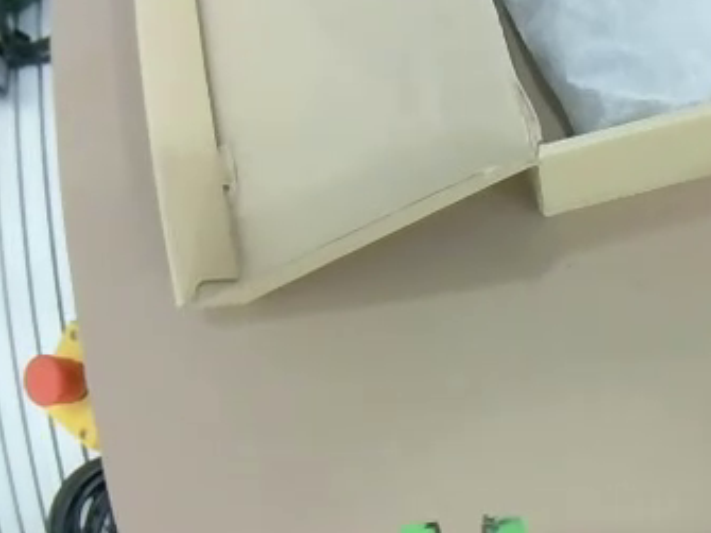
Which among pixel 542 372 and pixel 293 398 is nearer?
pixel 542 372

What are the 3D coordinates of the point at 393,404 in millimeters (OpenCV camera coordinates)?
(20, 75, 419)

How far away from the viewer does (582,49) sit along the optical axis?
317 millimetres

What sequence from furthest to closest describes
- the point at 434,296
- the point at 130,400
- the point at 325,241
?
the point at 130,400 > the point at 434,296 > the point at 325,241

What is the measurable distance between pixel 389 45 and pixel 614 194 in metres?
0.14

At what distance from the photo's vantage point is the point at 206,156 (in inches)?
18.04

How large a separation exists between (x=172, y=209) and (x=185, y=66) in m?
0.10

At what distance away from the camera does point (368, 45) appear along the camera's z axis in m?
0.37

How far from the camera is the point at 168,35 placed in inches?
18.35

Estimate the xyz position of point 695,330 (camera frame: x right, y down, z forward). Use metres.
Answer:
(0.179, 0.033, 0.382)

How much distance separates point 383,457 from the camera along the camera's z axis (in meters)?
0.42

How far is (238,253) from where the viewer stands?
0.45 metres

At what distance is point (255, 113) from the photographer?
1.463ft

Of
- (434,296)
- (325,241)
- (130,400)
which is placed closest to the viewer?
(325,241)

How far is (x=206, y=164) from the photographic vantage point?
0.46m

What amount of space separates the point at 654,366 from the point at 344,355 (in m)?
0.17

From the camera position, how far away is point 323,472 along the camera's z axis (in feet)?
1.39

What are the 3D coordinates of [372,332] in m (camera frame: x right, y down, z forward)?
(0.009, 0.036, 0.428)

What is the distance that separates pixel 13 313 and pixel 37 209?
9.5 centimetres

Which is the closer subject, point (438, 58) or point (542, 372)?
point (438, 58)

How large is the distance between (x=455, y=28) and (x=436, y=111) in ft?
0.12

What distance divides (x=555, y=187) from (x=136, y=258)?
265 millimetres
